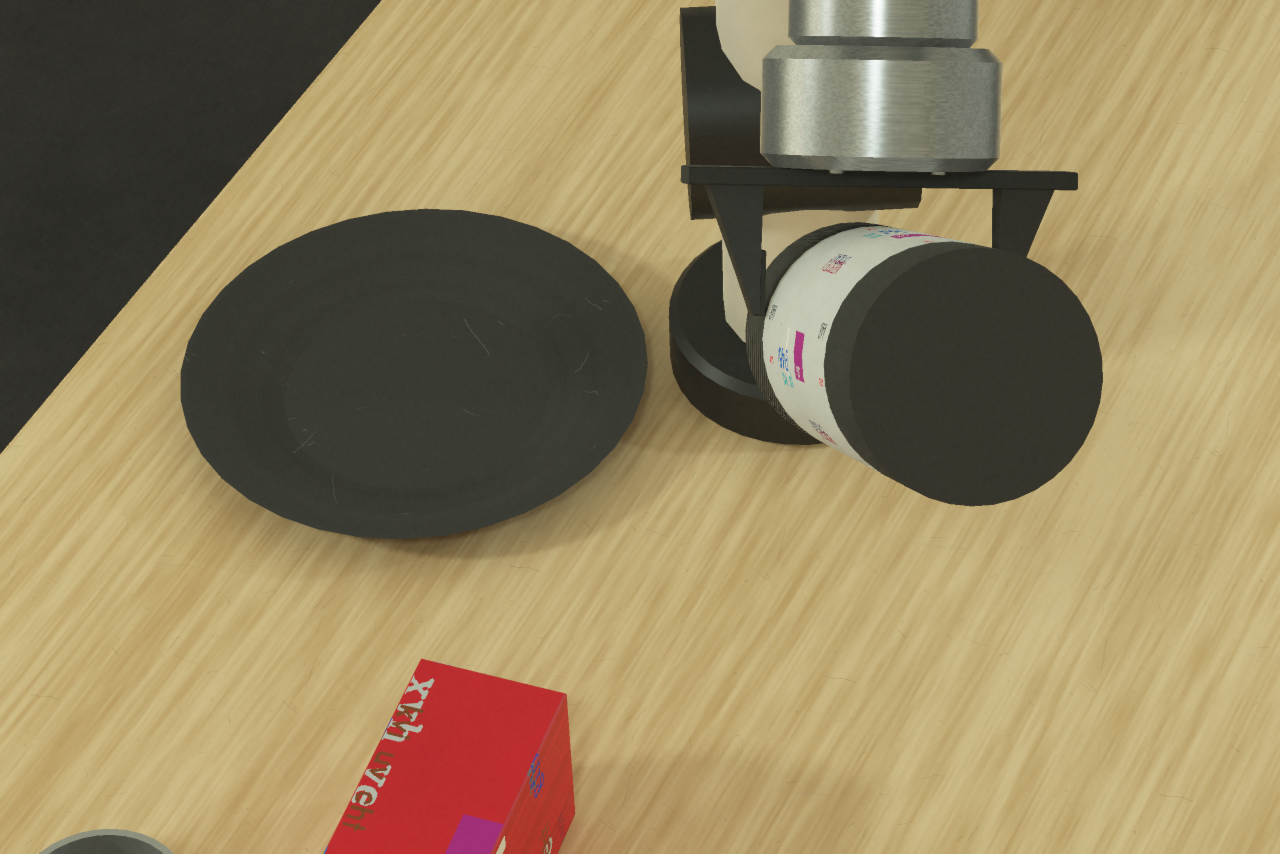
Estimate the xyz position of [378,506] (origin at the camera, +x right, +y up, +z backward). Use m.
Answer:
(-0.118, -0.036, -1.690)

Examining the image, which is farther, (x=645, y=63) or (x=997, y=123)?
(x=645, y=63)

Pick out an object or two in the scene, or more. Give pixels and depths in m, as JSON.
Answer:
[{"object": "plate", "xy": [413, 373], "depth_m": 1.758}]

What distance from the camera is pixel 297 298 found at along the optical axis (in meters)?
1.785

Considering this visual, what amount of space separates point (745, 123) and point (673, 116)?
28.2cm

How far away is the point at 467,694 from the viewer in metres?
1.520

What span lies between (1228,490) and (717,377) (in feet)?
0.778

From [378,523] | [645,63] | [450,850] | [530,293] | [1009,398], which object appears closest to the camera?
[1009,398]

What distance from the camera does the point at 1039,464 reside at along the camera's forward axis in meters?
1.100

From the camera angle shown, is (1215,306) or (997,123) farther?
(1215,306)

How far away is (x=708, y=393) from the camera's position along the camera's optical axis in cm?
171.9

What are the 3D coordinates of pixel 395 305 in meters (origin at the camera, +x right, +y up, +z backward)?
(-0.117, 0.058, -1.791)

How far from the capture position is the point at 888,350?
42.94 inches

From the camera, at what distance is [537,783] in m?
1.505

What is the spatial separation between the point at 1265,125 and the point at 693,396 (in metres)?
0.345

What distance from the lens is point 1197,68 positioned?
74.76 inches

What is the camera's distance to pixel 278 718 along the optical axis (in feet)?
5.309

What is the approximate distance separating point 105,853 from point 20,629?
218 mm
